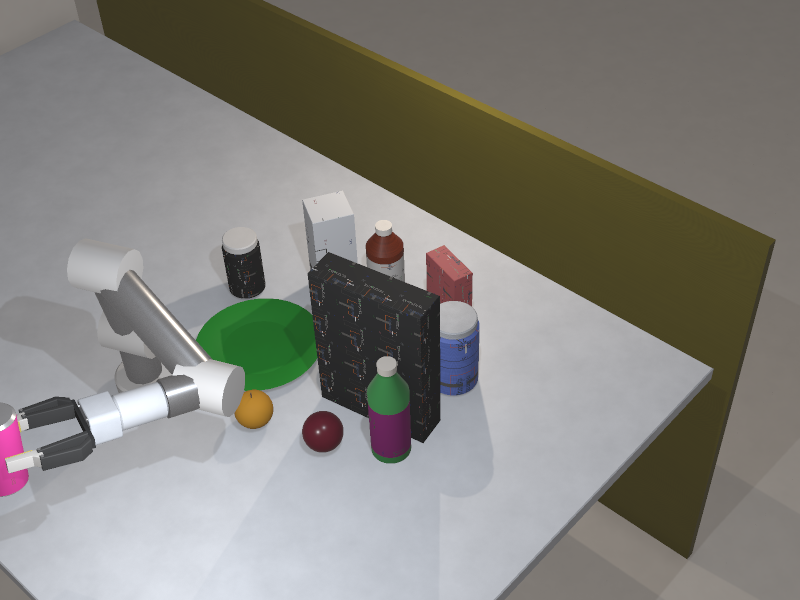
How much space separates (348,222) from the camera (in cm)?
194.0

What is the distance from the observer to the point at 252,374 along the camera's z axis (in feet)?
6.342

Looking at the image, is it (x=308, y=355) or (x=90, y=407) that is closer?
(x=90, y=407)

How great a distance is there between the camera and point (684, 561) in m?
2.415

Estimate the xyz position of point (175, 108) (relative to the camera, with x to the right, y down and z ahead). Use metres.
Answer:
(-0.506, -0.432, 2.533)

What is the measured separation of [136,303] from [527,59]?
2.494m

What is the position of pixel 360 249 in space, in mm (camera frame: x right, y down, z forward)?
(-76, -97, 2166)

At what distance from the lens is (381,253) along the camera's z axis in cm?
198.4

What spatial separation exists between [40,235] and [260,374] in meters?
0.612

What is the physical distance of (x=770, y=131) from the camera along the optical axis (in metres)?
3.526

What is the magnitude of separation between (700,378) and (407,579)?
62.7 centimetres

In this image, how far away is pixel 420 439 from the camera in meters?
1.815

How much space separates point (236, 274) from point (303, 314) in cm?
14.1

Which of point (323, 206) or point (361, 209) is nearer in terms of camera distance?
point (323, 206)

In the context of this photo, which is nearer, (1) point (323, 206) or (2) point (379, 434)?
(2) point (379, 434)

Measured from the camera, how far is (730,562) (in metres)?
2.410

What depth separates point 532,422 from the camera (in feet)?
6.048

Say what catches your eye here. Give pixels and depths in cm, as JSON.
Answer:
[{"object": "bottle", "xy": [389, 413], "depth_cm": 170.6}, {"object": "jar", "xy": [243, 262], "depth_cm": 200.7}]
